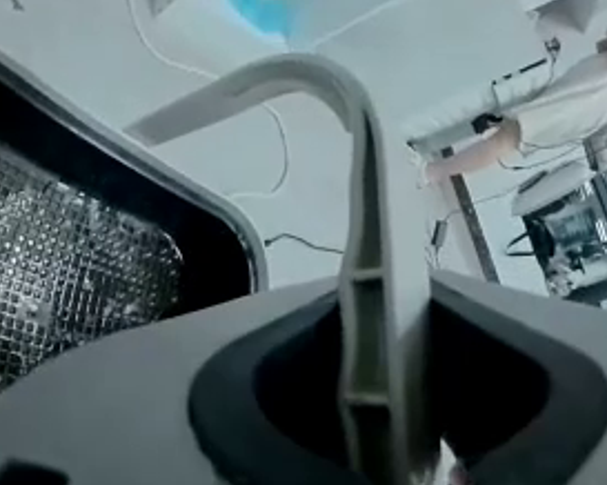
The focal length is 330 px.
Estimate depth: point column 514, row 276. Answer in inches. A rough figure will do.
87 inches.

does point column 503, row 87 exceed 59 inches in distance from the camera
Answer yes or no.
No.

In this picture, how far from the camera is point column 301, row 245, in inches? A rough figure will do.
31 inches.

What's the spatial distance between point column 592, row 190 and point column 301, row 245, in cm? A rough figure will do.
245 centimetres.

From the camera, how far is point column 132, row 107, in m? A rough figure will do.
0.51 metres.

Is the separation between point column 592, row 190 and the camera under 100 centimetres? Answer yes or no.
No.

